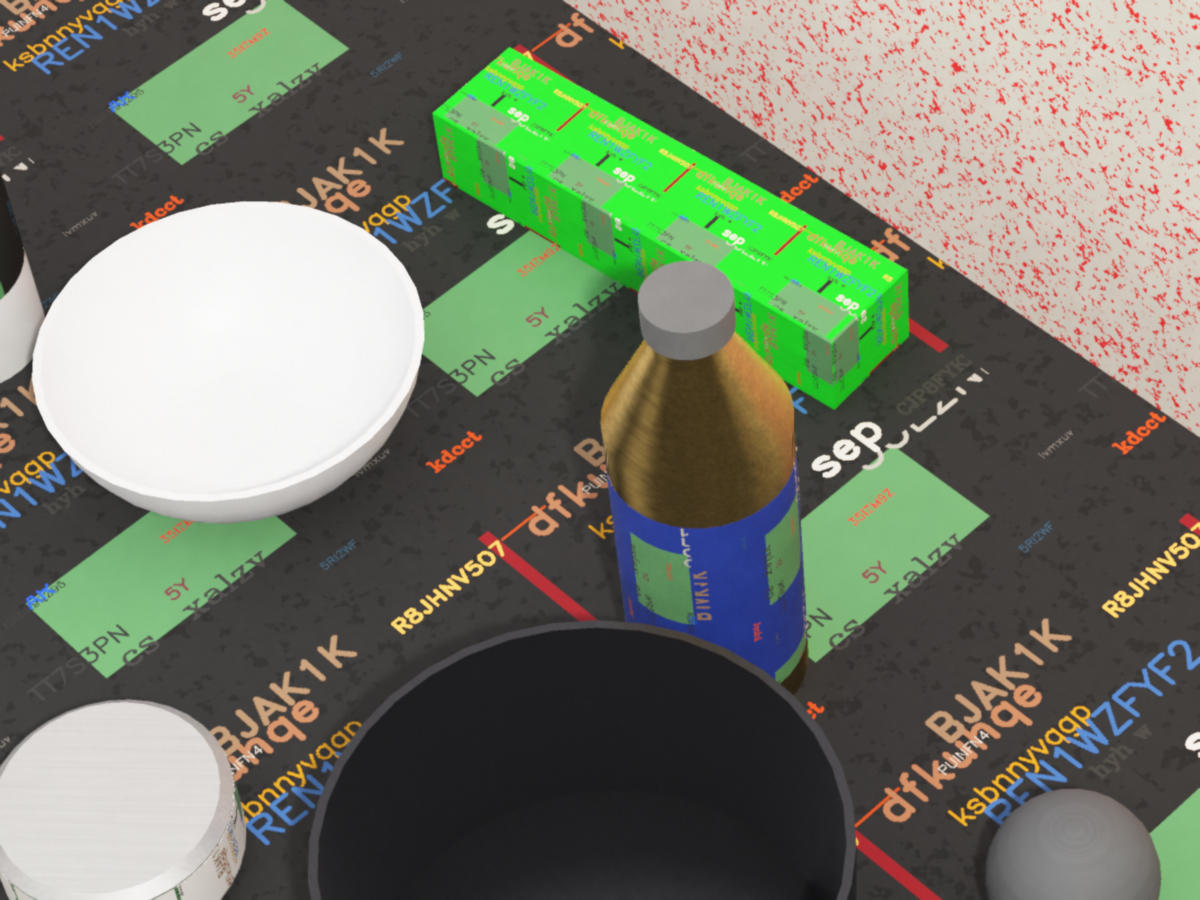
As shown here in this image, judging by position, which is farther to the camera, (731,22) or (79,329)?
(731,22)

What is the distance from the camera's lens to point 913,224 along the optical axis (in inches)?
62.51

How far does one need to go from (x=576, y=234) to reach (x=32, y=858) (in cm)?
33.9

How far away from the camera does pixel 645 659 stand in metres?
1.140

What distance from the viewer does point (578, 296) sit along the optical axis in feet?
4.431

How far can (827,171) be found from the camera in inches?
63.72

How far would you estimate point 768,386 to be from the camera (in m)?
1.119

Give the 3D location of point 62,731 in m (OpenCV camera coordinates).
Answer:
(-0.184, 0.096, 1.197)

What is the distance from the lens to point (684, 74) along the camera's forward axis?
65.63 inches

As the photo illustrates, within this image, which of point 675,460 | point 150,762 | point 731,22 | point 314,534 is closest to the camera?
point 675,460

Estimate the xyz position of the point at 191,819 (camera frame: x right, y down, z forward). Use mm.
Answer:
(-137, 124, 1169)

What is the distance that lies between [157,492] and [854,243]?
0.275 meters

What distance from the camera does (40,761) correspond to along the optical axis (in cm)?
118.9

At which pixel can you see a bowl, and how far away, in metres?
(230, 360), 1.338 metres

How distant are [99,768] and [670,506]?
0.222 meters

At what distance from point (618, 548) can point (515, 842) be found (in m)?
0.108

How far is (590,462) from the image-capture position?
4.258 ft

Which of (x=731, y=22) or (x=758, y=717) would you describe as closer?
(x=758, y=717)

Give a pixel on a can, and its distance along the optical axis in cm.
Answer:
(119,808), 117.5 cm
